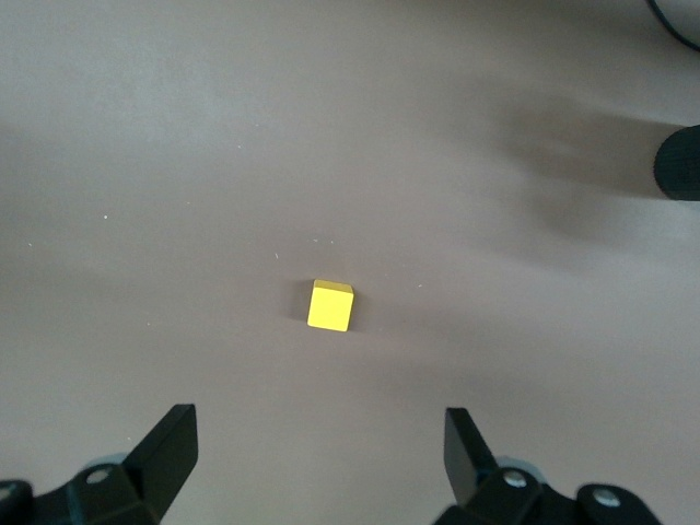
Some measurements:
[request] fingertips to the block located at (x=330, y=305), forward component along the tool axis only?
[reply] Roughly 0.35 metres ahead of the tips.
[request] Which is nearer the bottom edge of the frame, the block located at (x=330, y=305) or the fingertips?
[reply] The fingertips are closer to the bottom edge than the block located at (x=330, y=305).
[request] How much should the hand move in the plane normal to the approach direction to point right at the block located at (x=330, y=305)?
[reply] Go 0.01 metres to the left and 0.03 metres down.
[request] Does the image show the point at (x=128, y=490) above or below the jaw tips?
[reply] In the image, the point at (x=128, y=490) is below the jaw tips.
